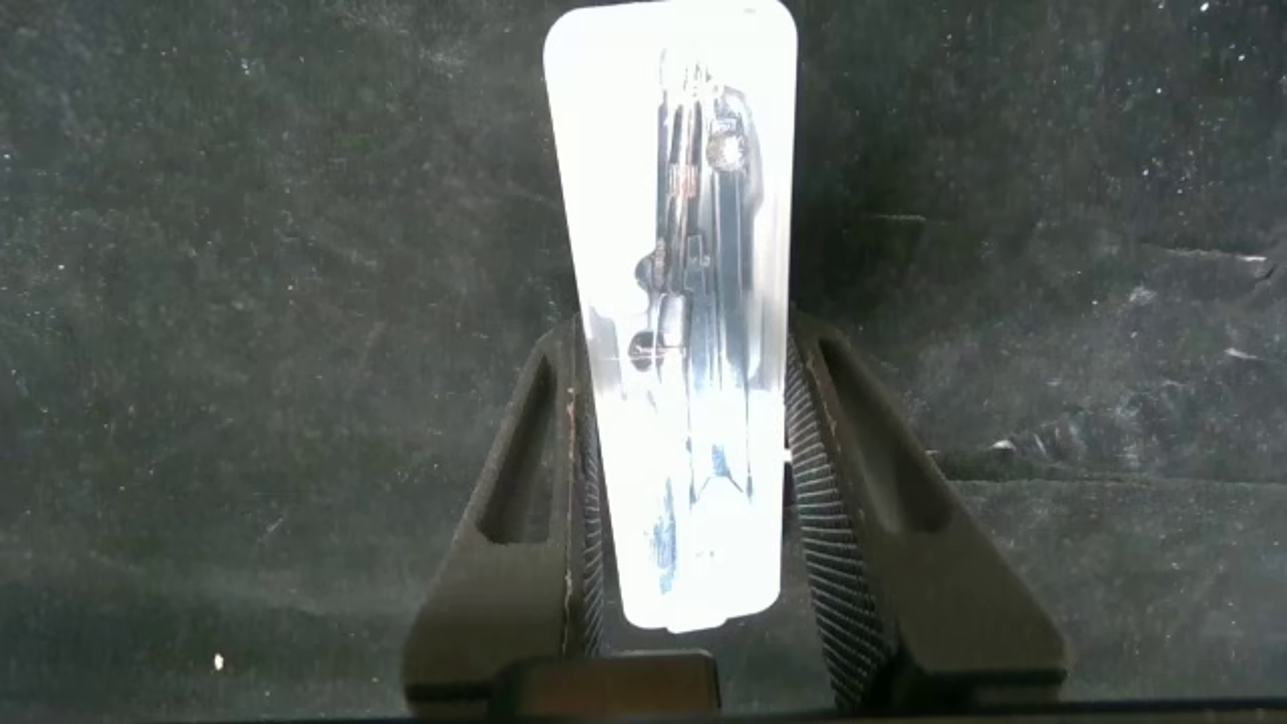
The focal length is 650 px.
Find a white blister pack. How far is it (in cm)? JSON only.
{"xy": [668, 71], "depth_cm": 9.3}
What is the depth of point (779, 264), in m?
0.11
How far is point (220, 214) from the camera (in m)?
0.10
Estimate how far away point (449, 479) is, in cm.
13.5
